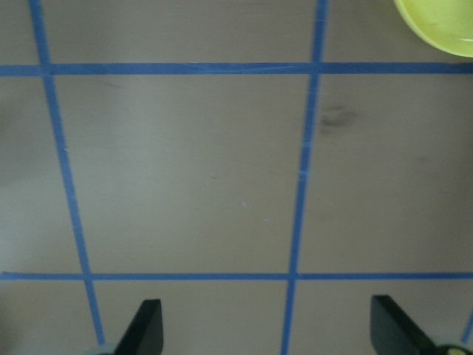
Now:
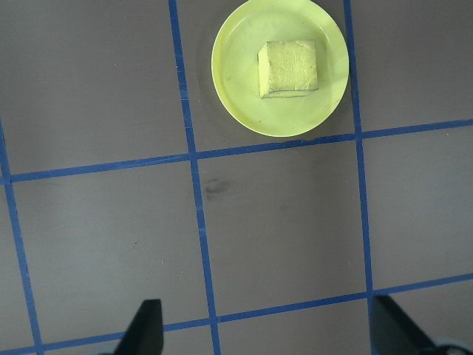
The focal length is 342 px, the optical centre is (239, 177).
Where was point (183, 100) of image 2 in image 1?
out of view
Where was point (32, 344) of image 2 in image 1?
[80, 271]
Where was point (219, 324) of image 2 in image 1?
[298, 281]
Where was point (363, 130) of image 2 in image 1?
out of view
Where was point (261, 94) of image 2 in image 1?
out of view
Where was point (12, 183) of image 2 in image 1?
[53, 76]
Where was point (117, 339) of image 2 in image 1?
[179, 280]
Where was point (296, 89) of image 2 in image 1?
out of view
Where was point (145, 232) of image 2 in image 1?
[229, 166]
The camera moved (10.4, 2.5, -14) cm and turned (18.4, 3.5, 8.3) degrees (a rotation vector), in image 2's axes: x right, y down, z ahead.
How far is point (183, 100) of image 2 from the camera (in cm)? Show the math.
Same point in image 1: out of view, so can't triangulate
Depth ≈ 45.8 cm
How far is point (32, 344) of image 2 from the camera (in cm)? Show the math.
Same point in image 1: (80, 271)
Lens distortion: small
Corrected for the turn = (80, 271) rotated by (-18.4, -3.5, -8.3) degrees = (50, 442)
Shift in y = 442 − 344 = 98 px
Pixels from centre = 442 − 177 = 265 px
Depth = (focal length × move down − pixels from centre × move ahead) / shift = (342 × 2.5 − 265 × (-14)) / 98 = (855 − (-3710)) / 98 = 4565 / 98 = 46.6 cm
